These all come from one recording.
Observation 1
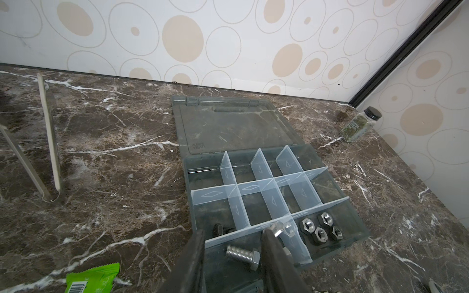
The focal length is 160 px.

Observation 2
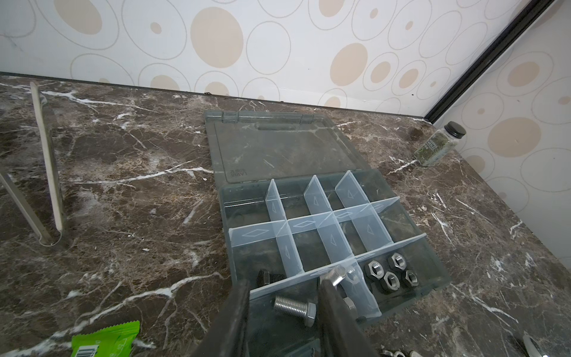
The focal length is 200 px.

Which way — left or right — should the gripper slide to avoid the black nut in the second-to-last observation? Left
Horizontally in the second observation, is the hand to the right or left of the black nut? Left
